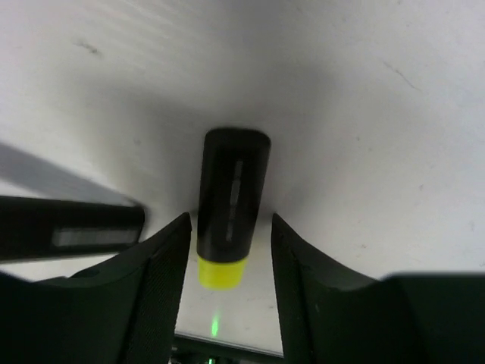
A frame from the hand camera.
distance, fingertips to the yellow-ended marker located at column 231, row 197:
3.5 centimetres
